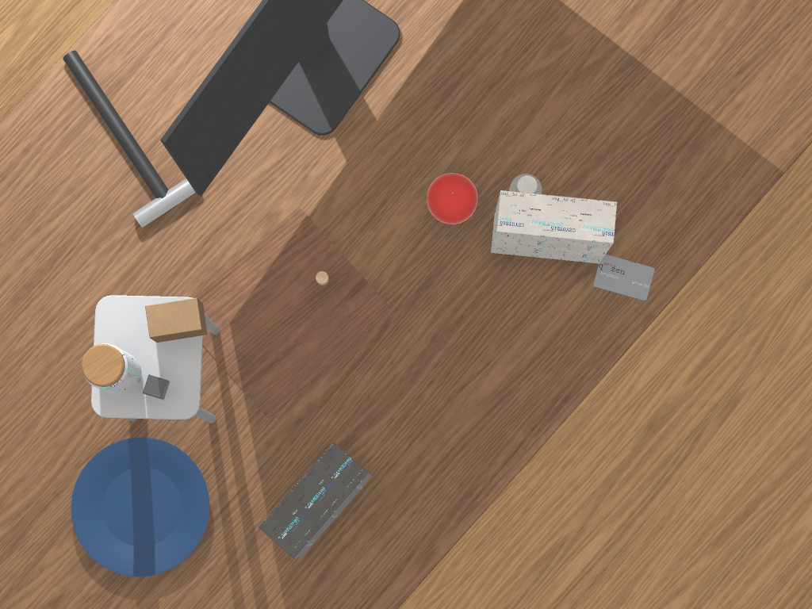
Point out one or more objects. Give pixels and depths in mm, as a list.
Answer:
- box [176, 320]: 2430 mm
- jar [111, 369]: 2346 mm

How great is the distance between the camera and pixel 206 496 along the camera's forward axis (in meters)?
2.73

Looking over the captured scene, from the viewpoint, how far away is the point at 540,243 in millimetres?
2656

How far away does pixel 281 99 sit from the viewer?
2814 mm

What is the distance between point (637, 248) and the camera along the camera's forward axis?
9.160ft

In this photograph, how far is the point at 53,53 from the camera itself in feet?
12.41

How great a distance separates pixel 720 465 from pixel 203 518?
134.3cm

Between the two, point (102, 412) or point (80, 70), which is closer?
point (102, 412)

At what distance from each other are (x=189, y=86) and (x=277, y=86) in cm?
23.2

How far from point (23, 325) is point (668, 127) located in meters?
1.06

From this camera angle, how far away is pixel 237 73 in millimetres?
2390

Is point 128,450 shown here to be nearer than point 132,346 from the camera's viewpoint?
No

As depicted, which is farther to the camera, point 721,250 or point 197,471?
point 721,250

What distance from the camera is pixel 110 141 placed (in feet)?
9.25

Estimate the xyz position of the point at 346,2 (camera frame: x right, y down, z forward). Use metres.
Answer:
(-0.095, -0.479, 2.832)

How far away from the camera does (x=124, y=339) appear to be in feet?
8.19

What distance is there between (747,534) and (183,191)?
1.51 meters

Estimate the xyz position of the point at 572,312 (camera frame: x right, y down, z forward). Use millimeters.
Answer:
(259, 13, 2780)
